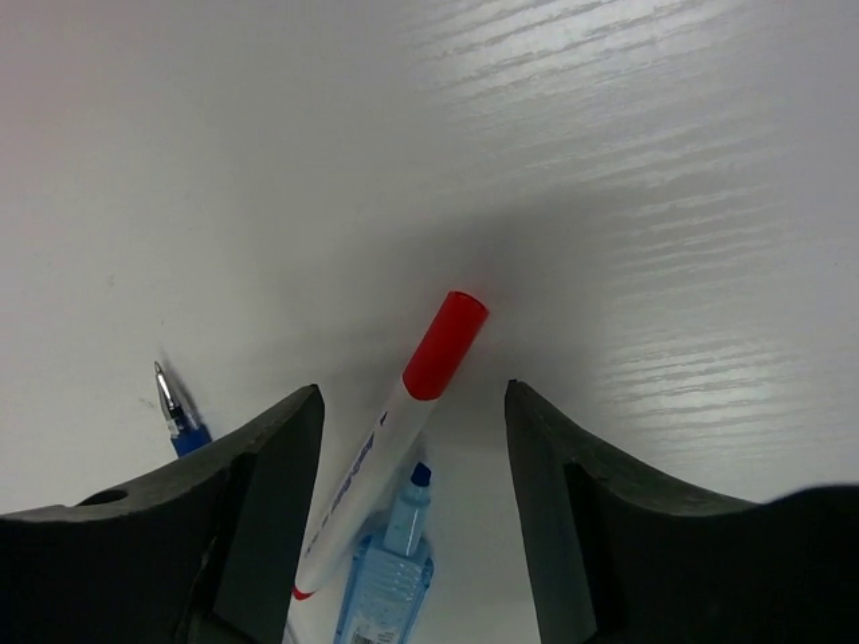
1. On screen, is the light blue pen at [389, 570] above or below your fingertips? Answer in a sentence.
In the photo, the light blue pen at [389, 570] is below the fingertips.
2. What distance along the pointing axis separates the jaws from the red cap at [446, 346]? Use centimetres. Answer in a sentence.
Only counting the approach direction, the red cap at [446, 346] is forward of the fingertip plane by 0.9 cm.
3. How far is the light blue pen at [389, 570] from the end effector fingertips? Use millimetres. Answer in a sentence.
The straight-line distance between the gripper tips and the light blue pen at [389, 570] is 66 mm.
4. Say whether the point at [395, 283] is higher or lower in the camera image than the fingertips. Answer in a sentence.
In the camera image, the point at [395, 283] appears higher than the fingertips.
